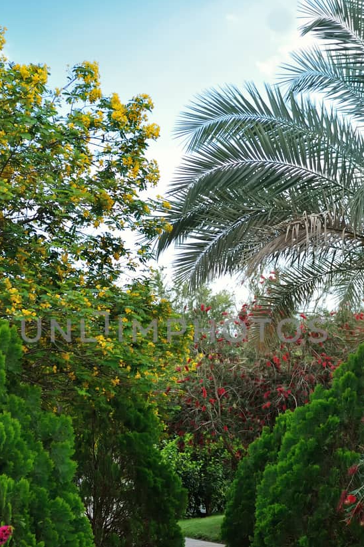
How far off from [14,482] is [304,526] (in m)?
3.06

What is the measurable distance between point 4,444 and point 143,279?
4211mm

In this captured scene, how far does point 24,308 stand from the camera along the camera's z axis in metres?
6.13

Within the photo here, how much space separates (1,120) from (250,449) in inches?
225

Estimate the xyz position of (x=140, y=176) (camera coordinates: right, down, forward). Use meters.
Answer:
(-0.48, -1.10, 7.86)

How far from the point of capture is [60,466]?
13.9 ft

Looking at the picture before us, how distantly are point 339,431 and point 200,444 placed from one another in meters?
8.36

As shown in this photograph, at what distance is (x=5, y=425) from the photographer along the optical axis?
3726mm

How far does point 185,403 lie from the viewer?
13.7m

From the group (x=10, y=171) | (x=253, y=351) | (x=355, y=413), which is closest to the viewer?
(x=355, y=413)

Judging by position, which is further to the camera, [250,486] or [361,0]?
[250,486]

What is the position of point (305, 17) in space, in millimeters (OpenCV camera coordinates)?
(1473, -3037, 8386)

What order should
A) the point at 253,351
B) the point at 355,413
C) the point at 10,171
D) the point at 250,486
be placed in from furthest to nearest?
the point at 253,351
the point at 250,486
the point at 10,171
the point at 355,413

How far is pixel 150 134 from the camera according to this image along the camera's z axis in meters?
7.87

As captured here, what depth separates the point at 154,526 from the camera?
7.37 metres

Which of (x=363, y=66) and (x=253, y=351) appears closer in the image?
(x=363, y=66)

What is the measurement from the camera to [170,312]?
7352 millimetres

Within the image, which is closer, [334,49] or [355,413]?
[355,413]

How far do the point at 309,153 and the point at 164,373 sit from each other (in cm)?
295

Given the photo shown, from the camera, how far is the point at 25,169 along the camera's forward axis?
7372 mm

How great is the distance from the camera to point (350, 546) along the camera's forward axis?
5.51 meters

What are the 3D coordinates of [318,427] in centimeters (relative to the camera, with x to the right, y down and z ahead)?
(121, 137, 594)

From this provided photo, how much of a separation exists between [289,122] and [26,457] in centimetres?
554
